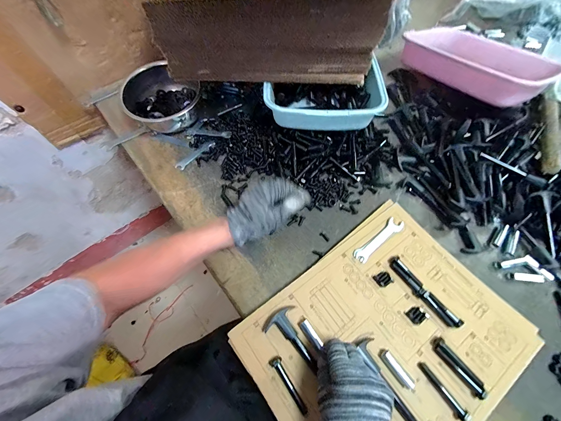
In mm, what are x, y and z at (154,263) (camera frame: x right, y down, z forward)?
(-170, 71, 333)

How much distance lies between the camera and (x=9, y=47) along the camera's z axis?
1.538 feet

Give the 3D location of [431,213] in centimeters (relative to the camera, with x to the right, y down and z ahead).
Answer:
(30.3, 0.5, 49.4)

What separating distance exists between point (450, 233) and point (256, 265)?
376mm

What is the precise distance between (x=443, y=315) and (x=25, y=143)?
0.957 meters

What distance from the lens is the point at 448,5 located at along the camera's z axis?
0.881m

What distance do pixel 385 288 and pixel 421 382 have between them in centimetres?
13.2

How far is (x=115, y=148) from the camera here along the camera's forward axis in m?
0.773

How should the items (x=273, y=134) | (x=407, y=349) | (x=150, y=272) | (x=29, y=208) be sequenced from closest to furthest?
(x=150, y=272)
(x=407, y=349)
(x=273, y=134)
(x=29, y=208)

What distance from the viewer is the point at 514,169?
0.491 metres

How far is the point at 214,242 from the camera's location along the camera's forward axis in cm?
36.2

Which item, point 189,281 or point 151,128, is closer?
point 151,128

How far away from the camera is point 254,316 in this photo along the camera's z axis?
380 millimetres

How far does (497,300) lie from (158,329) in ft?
3.727

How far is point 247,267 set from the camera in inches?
16.97

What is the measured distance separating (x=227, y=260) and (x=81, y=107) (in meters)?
0.546

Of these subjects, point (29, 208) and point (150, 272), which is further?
point (29, 208)

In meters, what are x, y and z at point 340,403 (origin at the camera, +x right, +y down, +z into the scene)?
(0.065, 0.210, 0.267)

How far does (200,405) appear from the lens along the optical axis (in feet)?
0.791

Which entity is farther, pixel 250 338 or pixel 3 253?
pixel 3 253

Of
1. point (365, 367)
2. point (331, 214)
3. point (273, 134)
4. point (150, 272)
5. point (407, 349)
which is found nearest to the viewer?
point (365, 367)

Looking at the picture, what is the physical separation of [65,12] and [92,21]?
0.142 feet

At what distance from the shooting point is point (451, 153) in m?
0.523
